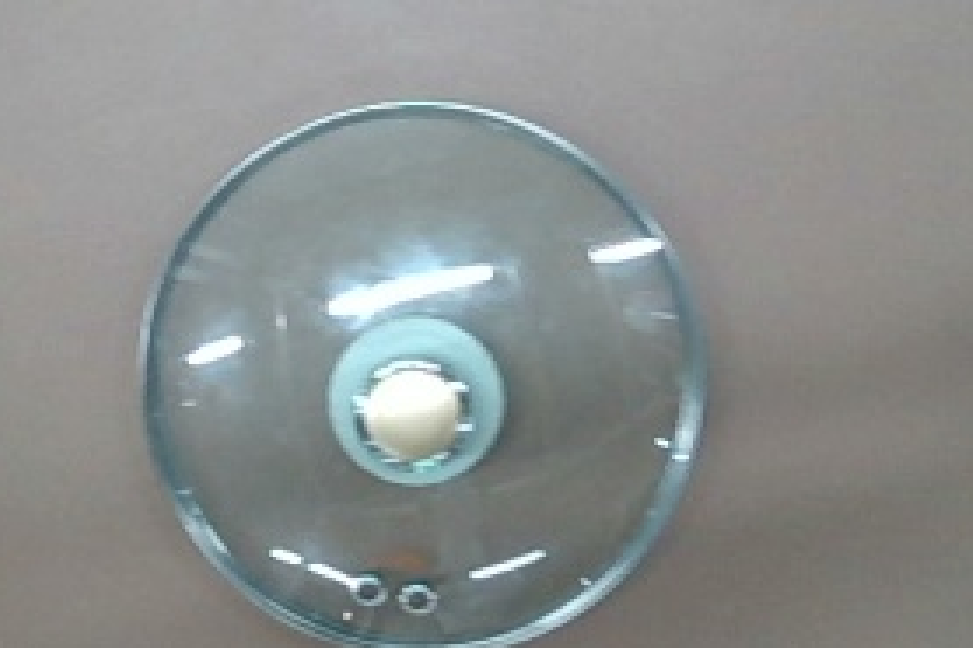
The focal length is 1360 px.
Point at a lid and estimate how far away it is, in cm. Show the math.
Position in the image: (425, 338)
Endpoints: (145, 380), (701, 380)
Span in the image = 701 - 145 = 556 px
True span ≈ 23.9 cm
Depth = focal length × true span / span in the image = 1360 × 23.9 / 556 = 58.5 cm
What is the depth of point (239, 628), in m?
0.600
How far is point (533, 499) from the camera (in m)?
0.587
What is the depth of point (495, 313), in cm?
58.0
